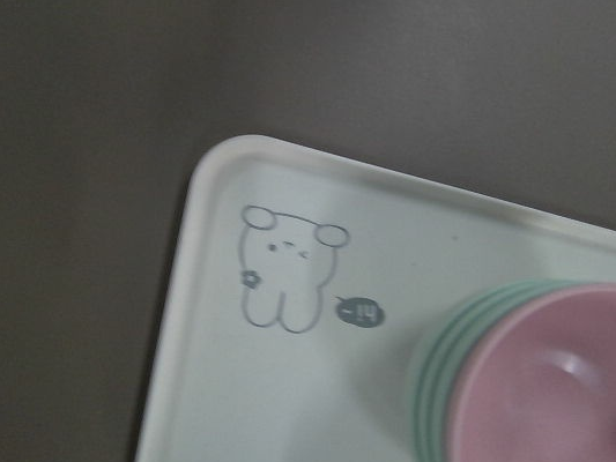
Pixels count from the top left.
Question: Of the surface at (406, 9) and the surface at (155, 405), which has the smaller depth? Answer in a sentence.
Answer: Of the two, the surface at (406, 9) and the surface at (155, 405), the one nearest the camera is the surface at (155, 405).

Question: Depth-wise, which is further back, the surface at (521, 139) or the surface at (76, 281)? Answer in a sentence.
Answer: Checking the surface at (521, 139) against the surface at (76, 281), the farther from the camera turns out to be the surface at (521, 139).

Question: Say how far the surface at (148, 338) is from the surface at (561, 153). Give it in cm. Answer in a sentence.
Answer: The surface at (561, 153) lies at a distance from the surface at (148, 338) of about 26.4 cm.

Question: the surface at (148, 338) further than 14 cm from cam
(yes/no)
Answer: Yes.

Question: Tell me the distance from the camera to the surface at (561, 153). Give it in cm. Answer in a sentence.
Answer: The image puts the surface at (561, 153) at a depth of 33.2 cm.

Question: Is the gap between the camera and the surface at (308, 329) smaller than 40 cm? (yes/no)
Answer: Yes.

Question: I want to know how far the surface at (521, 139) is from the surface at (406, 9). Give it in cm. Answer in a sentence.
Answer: The 3D distance between the surface at (521, 139) and the surface at (406, 9) comes to 10.3 cm.

